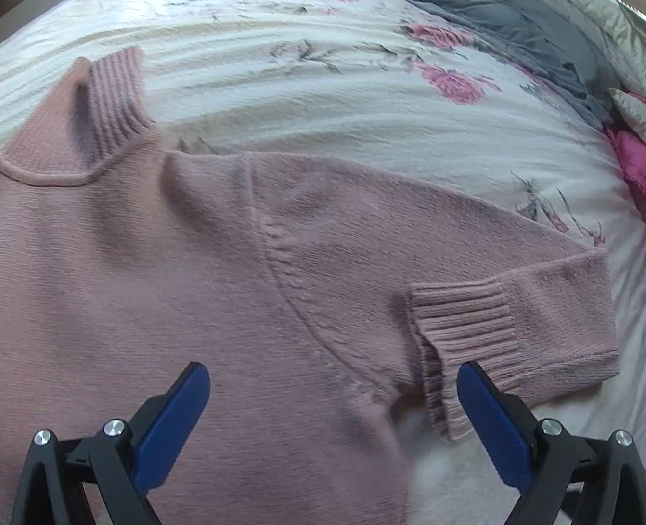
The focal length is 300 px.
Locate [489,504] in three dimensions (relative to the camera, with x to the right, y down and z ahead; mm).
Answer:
(105, 152, 122)

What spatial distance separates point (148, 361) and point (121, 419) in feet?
0.125

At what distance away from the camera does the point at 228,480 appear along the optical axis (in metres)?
0.117

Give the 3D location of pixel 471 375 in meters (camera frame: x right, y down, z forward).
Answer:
(0.054, 0.041, 0.095)

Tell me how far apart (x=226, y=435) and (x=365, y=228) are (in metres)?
0.144

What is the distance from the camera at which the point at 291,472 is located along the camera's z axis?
0.404 ft

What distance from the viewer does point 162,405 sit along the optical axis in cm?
7.4

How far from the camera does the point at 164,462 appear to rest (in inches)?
2.53

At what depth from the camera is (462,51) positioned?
1.180 feet

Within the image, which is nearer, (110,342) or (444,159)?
(110,342)

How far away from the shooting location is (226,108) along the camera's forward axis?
215 mm

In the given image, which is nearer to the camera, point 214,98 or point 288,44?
point 214,98

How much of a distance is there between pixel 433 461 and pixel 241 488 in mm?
106

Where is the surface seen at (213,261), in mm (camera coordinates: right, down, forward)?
(-64, -1, 167)

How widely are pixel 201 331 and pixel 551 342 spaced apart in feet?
0.784

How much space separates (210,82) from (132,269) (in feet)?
0.604

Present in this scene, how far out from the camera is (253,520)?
4.24 inches

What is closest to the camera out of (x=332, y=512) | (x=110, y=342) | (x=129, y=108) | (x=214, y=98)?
(x=332, y=512)

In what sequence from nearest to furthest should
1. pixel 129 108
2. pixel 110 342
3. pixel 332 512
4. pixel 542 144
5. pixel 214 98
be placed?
1. pixel 332 512
2. pixel 110 342
3. pixel 129 108
4. pixel 214 98
5. pixel 542 144

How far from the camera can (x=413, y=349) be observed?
0.157 meters

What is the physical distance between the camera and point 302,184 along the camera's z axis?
0.194 m

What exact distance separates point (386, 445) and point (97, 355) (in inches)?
6.62

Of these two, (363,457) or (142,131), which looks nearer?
(363,457)
